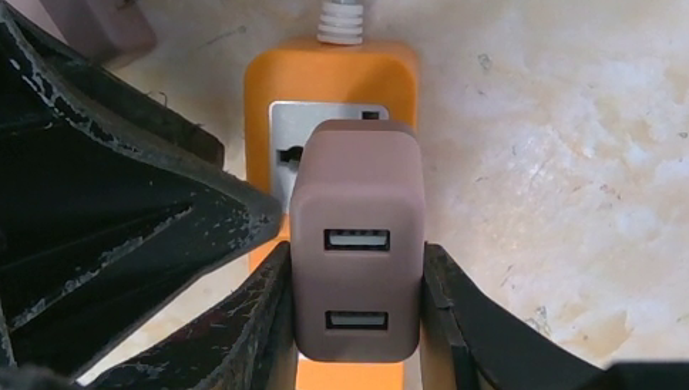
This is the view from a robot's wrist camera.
[request] Depth estimate for pixel x=355, y=242, please. Answer in centimetres. No need to be exact. Format: JSON
[reply] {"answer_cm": 12}
[request] Of the two, pixel x=585, y=168 and pixel x=94, y=283, which one is farther back? Format: JSON
[reply] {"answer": "pixel x=585, y=168"}
[request] Camera-to-pixel x=59, y=229 range (centimetres)? No need to be exact. Format: JSON
[reply] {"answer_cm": 13}
[request] Which object lies further away from the lens, pixel x=333, y=26 or pixel x=681, y=355? Format: JSON
[reply] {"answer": "pixel x=681, y=355"}
[request] What distance separates pixel x=59, y=229 from pixel x=333, y=26 (centimetres)? No need to be exact. Format: JSON
[reply] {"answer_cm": 9}
[request] If I drew a straight line from pixel x=94, y=283 to pixel x=585, y=168, how long would it be (centimetres)? No need to be exact. Format: JSON
[reply] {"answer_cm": 15}
